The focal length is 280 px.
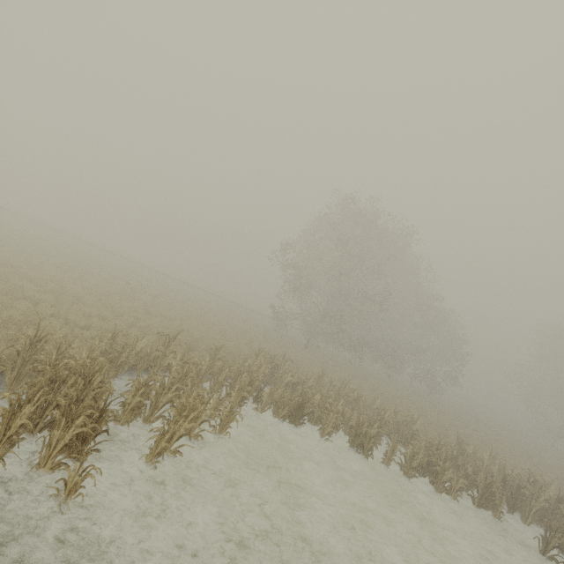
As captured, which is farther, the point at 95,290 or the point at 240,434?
the point at 95,290

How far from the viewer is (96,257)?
29.8 m

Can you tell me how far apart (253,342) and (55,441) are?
1768cm

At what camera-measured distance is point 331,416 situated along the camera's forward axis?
41.5 ft

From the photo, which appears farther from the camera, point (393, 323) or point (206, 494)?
point (393, 323)

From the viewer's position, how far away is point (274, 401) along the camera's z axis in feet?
43.4

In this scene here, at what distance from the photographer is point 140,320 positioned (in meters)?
16.0

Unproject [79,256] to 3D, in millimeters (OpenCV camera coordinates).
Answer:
(-19106, -2373, 26641)

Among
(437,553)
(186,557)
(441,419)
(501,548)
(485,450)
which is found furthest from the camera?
(441,419)

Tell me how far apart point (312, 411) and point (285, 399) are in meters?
2.36

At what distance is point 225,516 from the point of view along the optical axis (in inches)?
266

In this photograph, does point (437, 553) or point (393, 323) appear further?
point (393, 323)

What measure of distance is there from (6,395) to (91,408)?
1.56 m

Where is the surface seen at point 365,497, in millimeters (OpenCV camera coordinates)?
(2976, 7700, 10078)

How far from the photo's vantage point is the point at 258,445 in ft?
33.7

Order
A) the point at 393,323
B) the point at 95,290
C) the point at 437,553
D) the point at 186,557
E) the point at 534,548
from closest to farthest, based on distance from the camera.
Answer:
the point at 186,557 → the point at 437,553 → the point at 534,548 → the point at 95,290 → the point at 393,323

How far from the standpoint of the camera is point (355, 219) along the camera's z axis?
26.7 m

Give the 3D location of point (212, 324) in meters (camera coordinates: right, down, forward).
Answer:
(-5.73, 3.54, 23.34)

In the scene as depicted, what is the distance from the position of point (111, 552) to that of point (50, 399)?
3.17 metres
